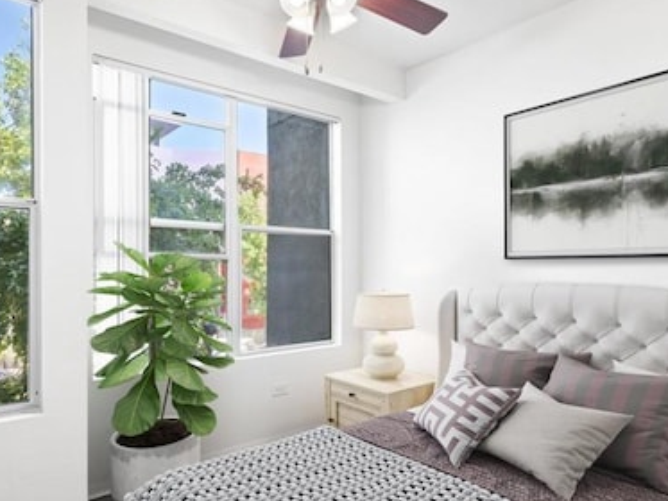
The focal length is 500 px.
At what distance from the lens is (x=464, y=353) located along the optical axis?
9.28 ft

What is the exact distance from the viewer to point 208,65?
3.31 metres

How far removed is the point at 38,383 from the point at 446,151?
287 centimetres

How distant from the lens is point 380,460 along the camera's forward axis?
6.50ft

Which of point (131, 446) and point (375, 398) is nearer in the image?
point (131, 446)

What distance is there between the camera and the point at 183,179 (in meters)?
3.30

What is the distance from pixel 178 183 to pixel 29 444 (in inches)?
69.0

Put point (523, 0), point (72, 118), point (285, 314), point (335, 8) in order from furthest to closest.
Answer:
point (285, 314), point (523, 0), point (72, 118), point (335, 8)

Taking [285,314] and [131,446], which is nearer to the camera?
[131,446]

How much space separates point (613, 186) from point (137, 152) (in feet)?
8.94

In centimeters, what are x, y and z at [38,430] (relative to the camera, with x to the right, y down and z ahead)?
(-137, 83, 221)

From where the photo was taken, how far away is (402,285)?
385 cm

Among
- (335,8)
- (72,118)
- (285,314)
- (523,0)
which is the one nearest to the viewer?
(335,8)

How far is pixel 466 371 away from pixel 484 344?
0.52 m

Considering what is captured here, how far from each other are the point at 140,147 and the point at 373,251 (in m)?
1.93

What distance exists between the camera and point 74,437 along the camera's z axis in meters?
2.32

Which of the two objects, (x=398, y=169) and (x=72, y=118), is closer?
(x=72, y=118)

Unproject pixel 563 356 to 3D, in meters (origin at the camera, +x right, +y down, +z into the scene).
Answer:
(1.14, 0.54, 2.50)

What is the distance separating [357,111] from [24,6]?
2.45m

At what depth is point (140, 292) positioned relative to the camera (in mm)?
2591

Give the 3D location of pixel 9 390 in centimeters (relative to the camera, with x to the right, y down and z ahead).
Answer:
(-152, 66, 225)

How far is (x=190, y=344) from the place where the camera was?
261cm

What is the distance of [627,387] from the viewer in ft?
6.78
